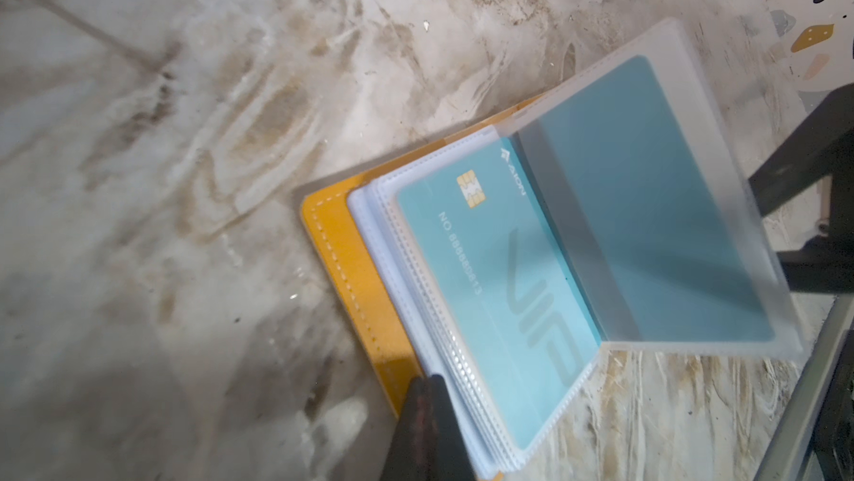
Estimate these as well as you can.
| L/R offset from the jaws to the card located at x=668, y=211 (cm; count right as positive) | 7.7 |
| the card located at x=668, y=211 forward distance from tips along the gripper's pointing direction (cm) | 2.8 |
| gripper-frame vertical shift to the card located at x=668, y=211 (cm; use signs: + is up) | 4.3 |
